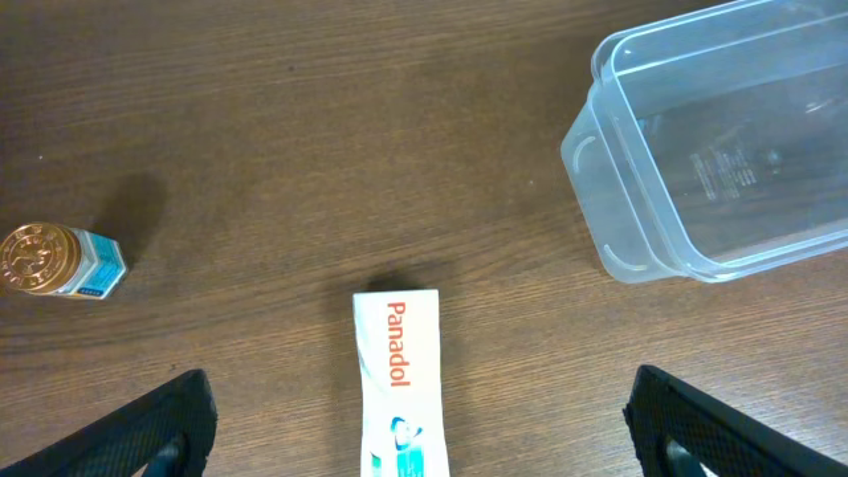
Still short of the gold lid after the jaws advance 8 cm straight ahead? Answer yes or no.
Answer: Yes
